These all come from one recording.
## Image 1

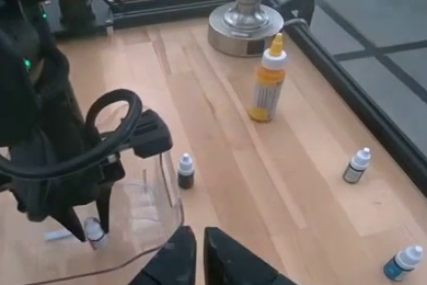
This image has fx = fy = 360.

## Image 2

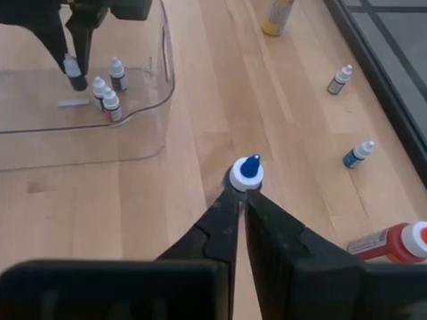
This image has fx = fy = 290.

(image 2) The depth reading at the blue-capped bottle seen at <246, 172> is 23.8 centimeters.
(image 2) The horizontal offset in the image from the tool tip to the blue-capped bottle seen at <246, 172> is 1.6 centimeters to the right.
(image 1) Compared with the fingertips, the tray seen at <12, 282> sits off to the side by 16.1 centimeters to the left.
